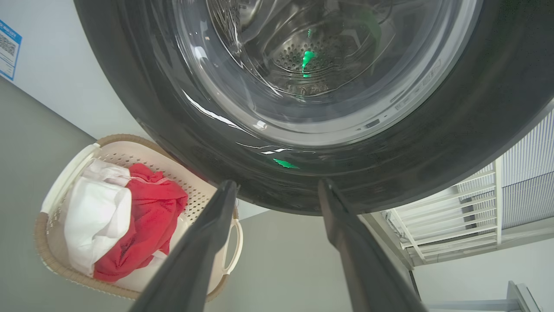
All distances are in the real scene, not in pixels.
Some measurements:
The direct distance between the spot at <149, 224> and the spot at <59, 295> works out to 158 mm.
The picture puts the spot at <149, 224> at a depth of 328 mm.
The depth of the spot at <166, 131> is 283 mm.
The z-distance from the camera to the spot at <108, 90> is 322 mm.
